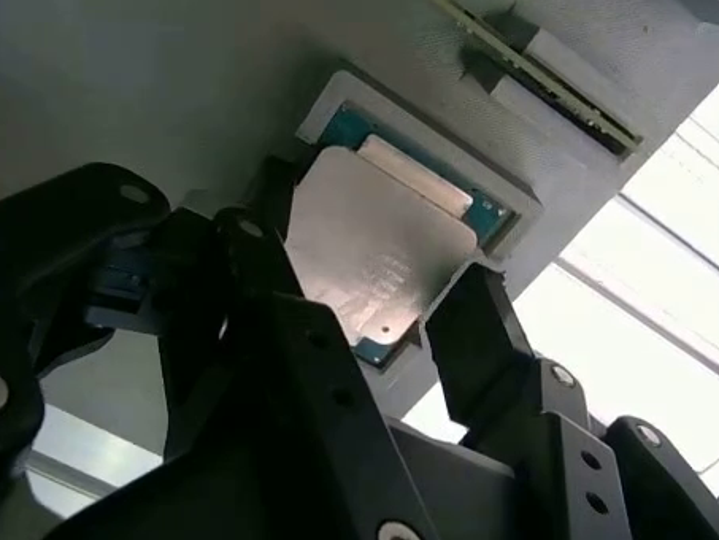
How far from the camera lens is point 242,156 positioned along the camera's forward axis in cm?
15.1

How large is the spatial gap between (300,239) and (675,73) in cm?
9.2

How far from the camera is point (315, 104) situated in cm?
13.3

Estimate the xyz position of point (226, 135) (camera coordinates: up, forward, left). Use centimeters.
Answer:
(3.2, 14.8, 3.2)

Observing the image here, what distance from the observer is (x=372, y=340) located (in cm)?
16.2

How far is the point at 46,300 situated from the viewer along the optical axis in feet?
0.279

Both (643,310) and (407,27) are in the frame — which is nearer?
(407,27)

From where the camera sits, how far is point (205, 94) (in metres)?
0.143

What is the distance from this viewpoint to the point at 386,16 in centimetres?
13.6

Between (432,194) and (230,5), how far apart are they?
6.0 centimetres

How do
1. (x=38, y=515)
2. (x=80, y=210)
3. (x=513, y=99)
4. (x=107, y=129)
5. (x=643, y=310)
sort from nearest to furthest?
(x=38, y=515) < (x=80, y=210) < (x=513, y=99) < (x=107, y=129) < (x=643, y=310)

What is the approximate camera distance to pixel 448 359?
0.142 meters

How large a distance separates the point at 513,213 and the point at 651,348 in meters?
0.075

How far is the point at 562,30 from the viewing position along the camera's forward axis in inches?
5.44

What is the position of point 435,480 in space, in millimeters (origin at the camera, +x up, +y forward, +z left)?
(-27, 82, -10)

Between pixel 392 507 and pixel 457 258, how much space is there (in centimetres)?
8.8

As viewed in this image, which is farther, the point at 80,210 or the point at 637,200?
the point at 637,200

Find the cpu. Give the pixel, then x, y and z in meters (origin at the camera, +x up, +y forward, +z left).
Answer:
(376, 235), at (0.008, 0.145, -0.004)
